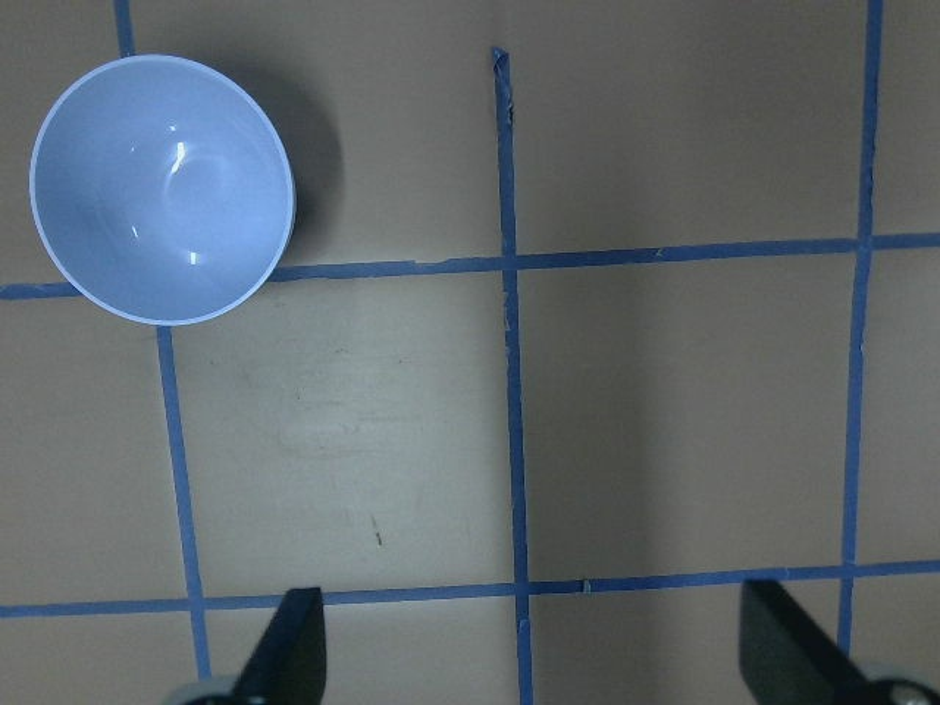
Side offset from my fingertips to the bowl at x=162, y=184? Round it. Left 9 in
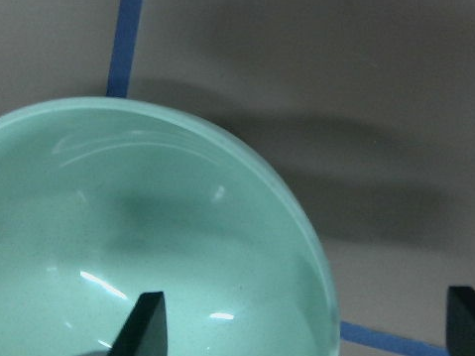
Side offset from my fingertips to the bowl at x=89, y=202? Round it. Left 4 in
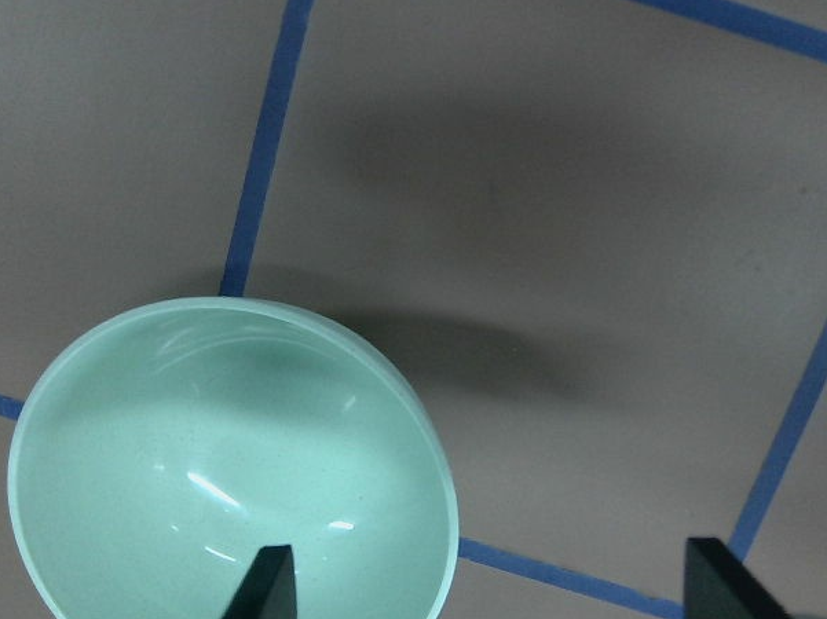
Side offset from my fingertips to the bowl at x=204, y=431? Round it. Left 4 in
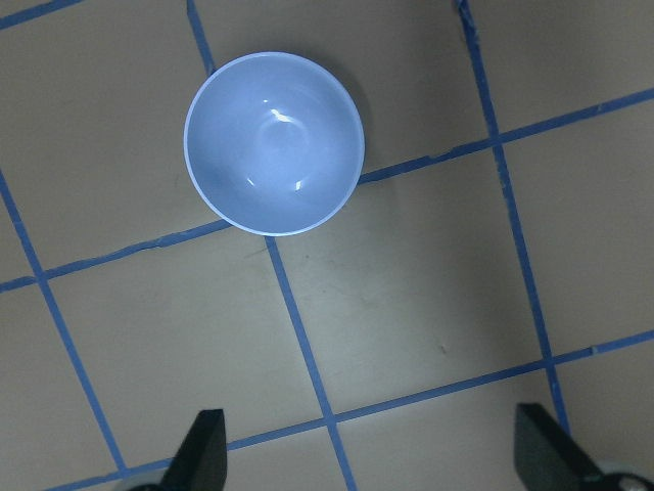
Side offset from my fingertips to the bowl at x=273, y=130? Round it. Left 3 in
